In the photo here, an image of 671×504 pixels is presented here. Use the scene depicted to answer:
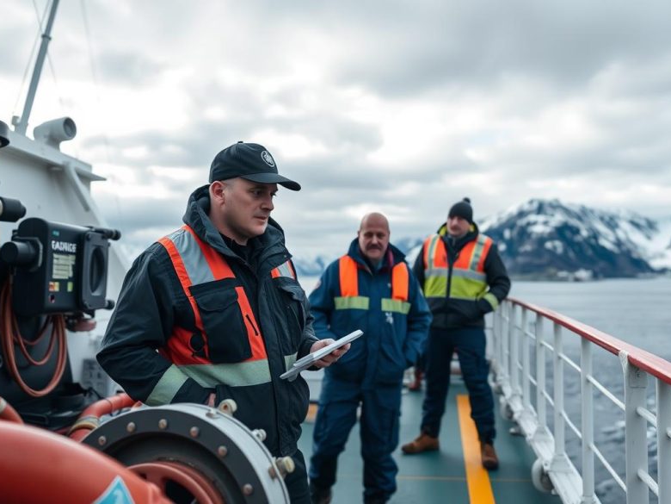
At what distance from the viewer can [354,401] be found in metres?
3.22

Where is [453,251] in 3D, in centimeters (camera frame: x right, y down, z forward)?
(82, -1, 429)

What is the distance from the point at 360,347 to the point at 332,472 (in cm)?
66

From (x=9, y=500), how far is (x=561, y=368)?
3.14 metres

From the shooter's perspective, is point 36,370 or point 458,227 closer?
point 36,370

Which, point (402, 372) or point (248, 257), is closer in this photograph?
point (248, 257)

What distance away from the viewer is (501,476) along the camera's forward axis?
3.82 meters

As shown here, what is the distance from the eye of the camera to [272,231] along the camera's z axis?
1.99 metres

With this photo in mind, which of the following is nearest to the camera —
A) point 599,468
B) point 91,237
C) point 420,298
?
point 91,237

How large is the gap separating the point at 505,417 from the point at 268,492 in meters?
4.30

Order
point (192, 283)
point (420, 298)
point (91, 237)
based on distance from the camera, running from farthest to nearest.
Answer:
point (420, 298) > point (91, 237) > point (192, 283)

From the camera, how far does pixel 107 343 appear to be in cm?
166

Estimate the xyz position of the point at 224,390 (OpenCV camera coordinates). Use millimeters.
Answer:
(-295, 371, 1695)

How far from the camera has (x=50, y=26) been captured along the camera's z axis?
15.2 feet

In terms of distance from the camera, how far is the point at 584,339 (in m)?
2.71

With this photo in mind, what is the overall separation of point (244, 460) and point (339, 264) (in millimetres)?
2032

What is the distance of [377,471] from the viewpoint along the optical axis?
313 centimetres

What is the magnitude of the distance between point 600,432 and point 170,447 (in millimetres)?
8747

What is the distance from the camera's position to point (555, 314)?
11.6 feet

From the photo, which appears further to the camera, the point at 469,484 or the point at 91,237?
the point at 469,484

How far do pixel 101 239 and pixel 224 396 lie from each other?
5.15ft

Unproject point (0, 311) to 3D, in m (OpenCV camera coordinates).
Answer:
(-1.35, 0.24, 2.61)

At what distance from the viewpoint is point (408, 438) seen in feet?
15.7
